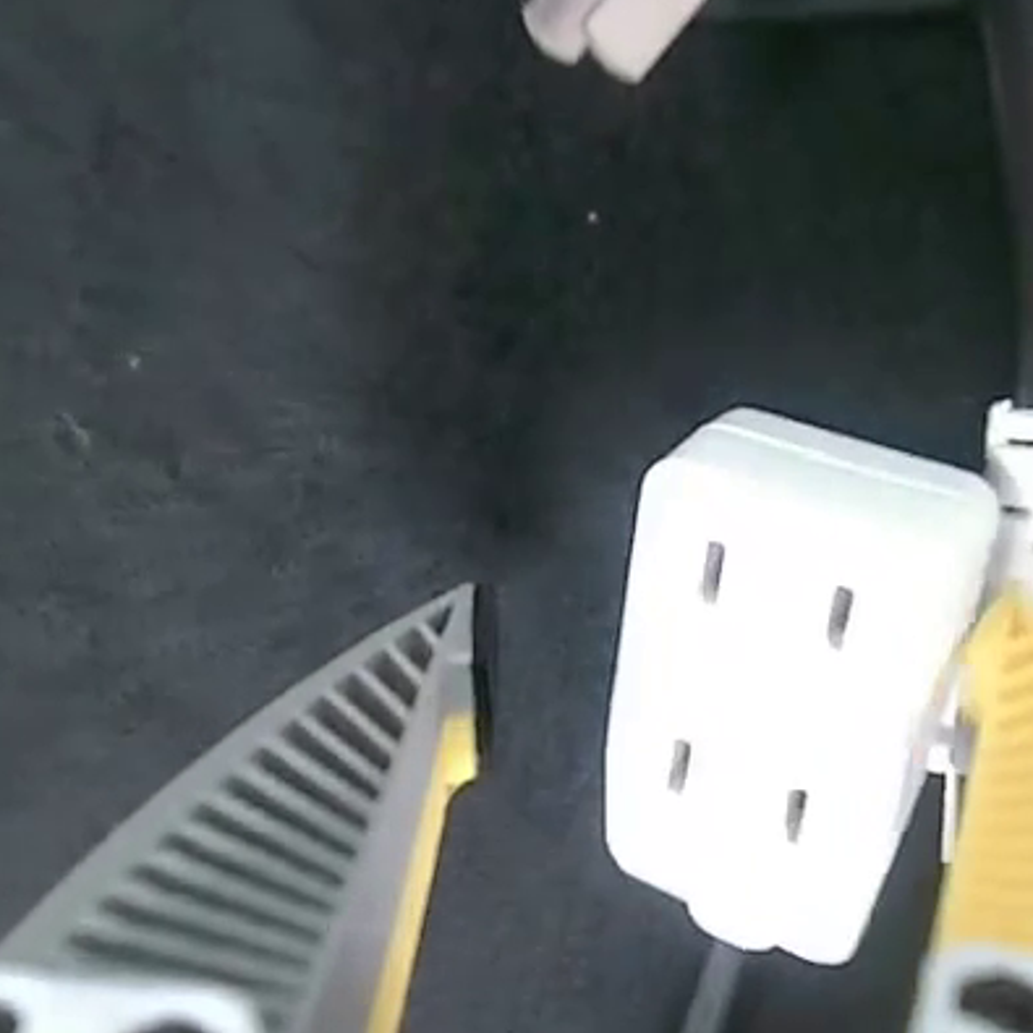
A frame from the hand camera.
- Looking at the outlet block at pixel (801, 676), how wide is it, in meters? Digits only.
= 0.03
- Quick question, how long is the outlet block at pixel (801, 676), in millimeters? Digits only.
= 52
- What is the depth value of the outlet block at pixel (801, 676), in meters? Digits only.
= 0.11
